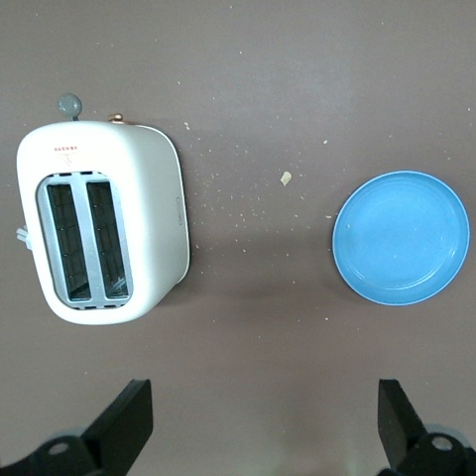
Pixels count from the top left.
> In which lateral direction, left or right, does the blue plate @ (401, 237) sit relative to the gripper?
right
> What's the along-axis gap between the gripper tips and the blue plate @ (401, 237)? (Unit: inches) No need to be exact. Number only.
16
